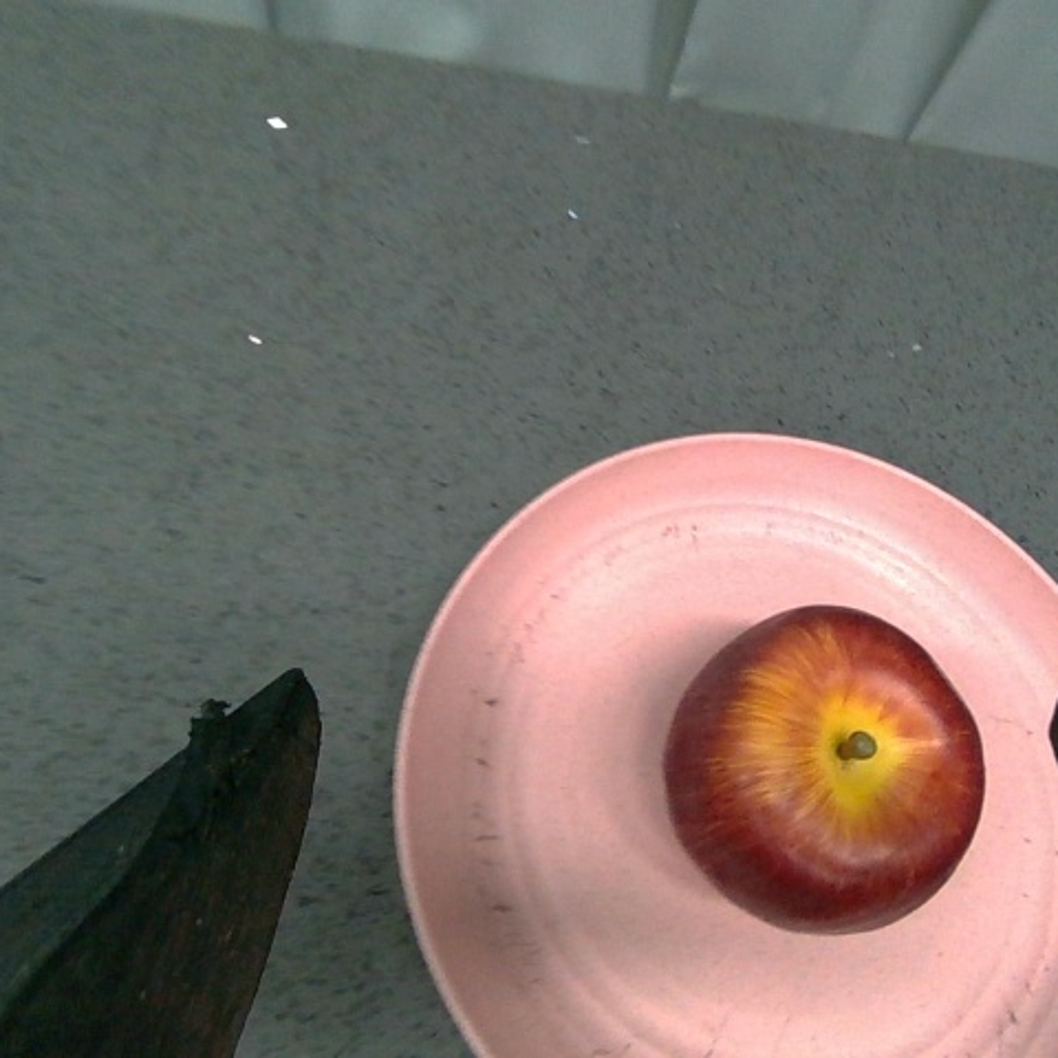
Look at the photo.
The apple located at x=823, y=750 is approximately 7.5cm in width.
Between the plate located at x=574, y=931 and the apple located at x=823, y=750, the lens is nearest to the apple.
